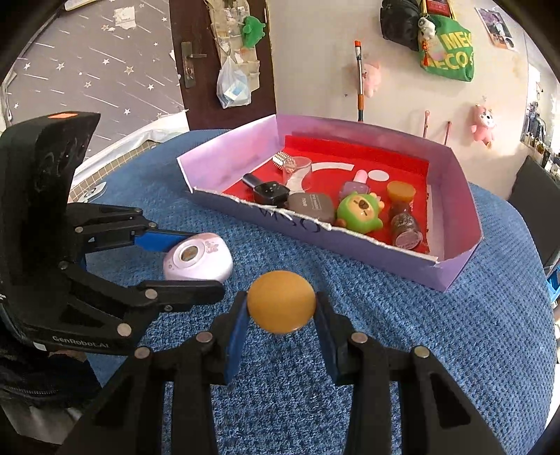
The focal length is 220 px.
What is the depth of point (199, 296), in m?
0.123
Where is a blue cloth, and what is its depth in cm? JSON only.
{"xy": [302, 417], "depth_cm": 10.1}
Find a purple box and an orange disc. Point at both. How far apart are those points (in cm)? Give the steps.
Purple box: pixel (212, 166), depth ≈ 28.3 cm
Orange disc: pixel (280, 299), depth ≈ 11.2 cm
Difference in the image plane ≈ 16.9 cm
Depth difference = 28.3 - 11.2 = 17.1 cm
Straight-line distance = √(difference in the image plane² + depth difference²) = √(16.9² + 17.1²) = 24.0 cm
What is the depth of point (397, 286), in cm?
16.1
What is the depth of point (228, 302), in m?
0.167
